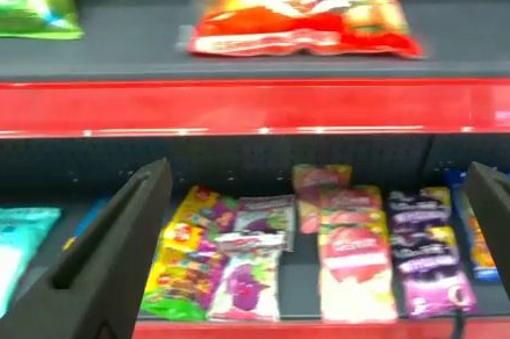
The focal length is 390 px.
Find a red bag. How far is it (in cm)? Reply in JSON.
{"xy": [273, 14], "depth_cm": 29.1}
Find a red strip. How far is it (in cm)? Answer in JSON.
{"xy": [157, 333], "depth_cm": 58.1}
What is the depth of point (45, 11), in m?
0.321
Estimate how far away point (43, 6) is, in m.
0.320
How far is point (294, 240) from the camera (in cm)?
67.7
